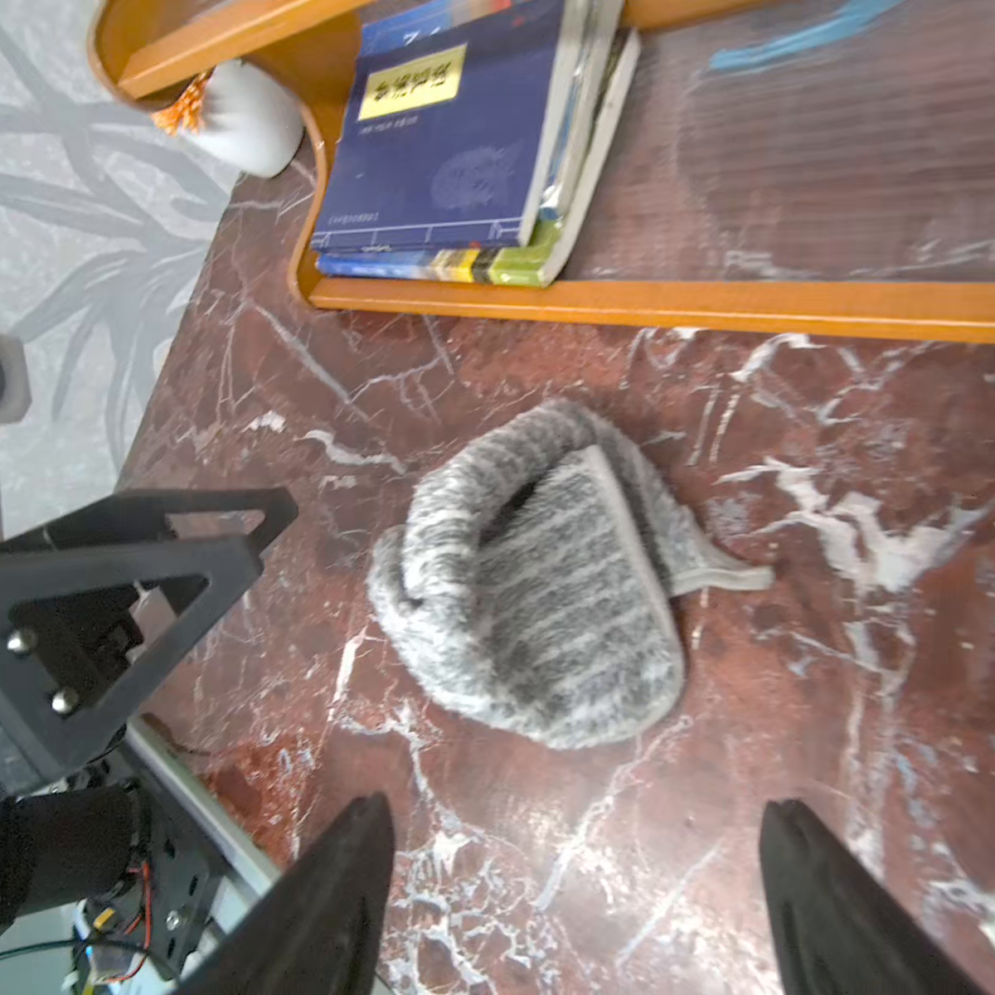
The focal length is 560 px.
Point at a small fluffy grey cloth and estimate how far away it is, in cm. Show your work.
Pixel: (537, 561)
Opposite edges: (428, 474), (674, 701)
Apparent size = √((674 - 428)² + (701 - 474)²) = 335 px
Real size ≈ 13.4 cm
Depth = focal length × real size / apparent size = 560 × 13.4 / 335 = 22.4 cm
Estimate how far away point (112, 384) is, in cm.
58.7
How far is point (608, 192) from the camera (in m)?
0.324
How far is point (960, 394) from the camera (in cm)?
21.6
